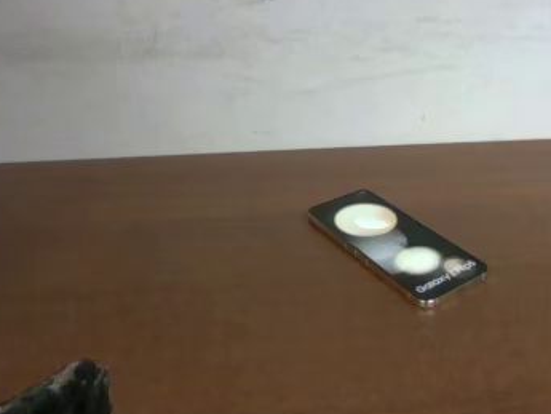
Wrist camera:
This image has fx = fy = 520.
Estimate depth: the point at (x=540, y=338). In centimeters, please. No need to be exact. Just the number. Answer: 32
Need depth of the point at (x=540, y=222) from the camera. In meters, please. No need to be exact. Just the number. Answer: 0.44
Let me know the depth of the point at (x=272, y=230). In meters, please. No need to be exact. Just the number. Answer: 0.48
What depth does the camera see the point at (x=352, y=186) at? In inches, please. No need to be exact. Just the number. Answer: 21
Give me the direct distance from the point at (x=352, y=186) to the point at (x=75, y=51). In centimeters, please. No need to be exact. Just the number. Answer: 33
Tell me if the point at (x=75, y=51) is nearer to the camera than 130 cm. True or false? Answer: True.
